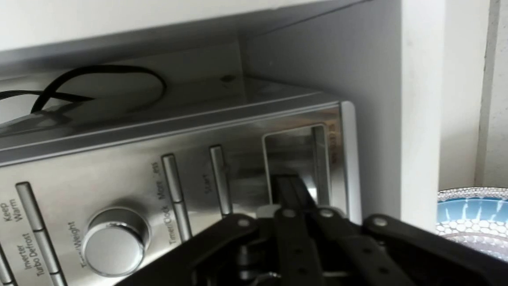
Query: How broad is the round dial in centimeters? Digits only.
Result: 2.4
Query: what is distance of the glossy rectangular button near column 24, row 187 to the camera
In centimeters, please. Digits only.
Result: 12.6
